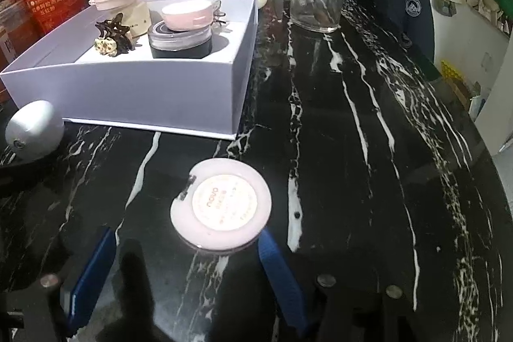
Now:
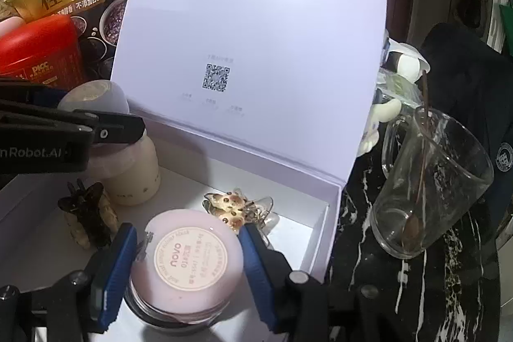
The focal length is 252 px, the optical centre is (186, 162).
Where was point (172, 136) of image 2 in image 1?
out of view
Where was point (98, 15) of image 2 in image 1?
out of view
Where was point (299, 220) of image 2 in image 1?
[243, 20]
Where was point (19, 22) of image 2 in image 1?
out of view
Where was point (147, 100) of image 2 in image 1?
out of view
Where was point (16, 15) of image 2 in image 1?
out of view
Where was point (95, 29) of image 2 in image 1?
out of view
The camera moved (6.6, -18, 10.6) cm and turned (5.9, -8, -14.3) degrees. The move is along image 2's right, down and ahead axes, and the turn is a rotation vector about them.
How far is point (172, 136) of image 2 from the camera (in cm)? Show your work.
Match in image 1: out of view, so can't triangulate
Estimated depth ≈ 21.4 cm
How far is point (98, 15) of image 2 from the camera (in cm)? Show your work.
Match in image 1: out of view, so can't triangulate
Estimated depth ≈ 23.7 cm
